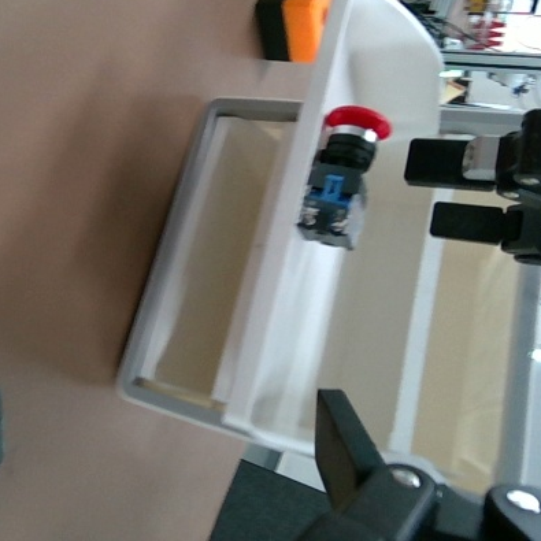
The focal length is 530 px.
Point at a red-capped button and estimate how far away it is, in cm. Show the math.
Pixel: (348, 115)
Opposite edges: (329, 112), (391, 127)
Size in pixels = sqrt((391 - 329)^2 + (127 - 112)^2) = 64 px
Real size ≈ 4.0 cm
Distance from the camera = focal length * real size / size in pixels = 530 * 4.0 / 64 = 33.1 cm
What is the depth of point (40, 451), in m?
0.38
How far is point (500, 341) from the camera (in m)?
0.36
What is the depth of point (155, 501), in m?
0.57
